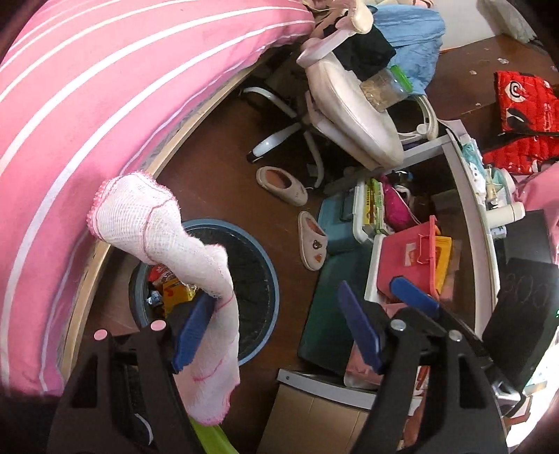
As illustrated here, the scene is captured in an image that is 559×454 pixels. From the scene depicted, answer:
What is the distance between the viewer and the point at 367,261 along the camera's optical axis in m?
0.774

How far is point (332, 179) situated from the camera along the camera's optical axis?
45.58 inches

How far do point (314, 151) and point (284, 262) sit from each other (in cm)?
52.2

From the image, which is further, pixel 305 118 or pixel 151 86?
pixel 305 118

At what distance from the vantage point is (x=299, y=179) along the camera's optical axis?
40.24 inches

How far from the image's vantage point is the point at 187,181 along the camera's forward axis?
668 millimetres

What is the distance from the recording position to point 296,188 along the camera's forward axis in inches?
35.49

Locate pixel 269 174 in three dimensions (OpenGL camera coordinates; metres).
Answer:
(-0.036, 0.223, -0.879)

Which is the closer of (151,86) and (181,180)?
(151,86)

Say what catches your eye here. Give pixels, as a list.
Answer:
- pink striped bed (87, 115)

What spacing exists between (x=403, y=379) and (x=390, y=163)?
2.645 ft

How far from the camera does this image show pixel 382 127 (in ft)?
2.099

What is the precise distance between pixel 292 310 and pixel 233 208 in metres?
0.470

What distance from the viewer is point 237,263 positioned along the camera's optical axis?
0.468m

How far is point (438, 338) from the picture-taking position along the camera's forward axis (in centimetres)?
6.9

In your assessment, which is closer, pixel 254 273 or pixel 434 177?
pixel 254 273

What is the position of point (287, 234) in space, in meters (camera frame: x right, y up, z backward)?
(0.041, -0.030, -0.901)

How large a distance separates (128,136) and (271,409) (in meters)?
0.931
